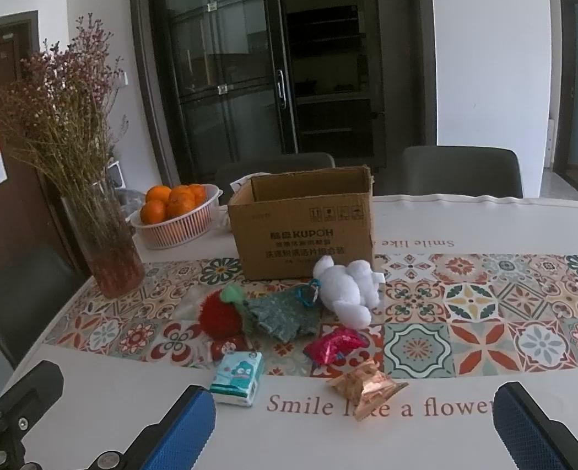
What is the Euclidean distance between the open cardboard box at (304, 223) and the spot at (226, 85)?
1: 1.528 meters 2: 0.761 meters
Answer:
1: 1.528 meters
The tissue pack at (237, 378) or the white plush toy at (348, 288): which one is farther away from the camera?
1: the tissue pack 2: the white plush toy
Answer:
2: the white plush toy
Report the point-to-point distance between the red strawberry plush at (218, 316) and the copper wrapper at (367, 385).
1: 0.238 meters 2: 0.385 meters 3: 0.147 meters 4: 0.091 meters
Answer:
1: 0.238 meters
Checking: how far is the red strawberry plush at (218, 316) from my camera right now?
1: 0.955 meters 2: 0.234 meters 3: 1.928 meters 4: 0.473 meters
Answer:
4: 0.473 meters
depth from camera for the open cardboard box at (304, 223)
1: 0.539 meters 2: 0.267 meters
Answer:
1: 0.539 meters
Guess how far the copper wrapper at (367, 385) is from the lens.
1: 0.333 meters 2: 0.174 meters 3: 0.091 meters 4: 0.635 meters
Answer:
1: 0.333 meters
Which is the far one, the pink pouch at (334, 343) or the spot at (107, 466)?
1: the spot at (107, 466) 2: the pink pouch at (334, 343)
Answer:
2: the pink pouch at (334, 343)
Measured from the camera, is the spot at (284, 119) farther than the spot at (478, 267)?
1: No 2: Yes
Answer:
2: Yes
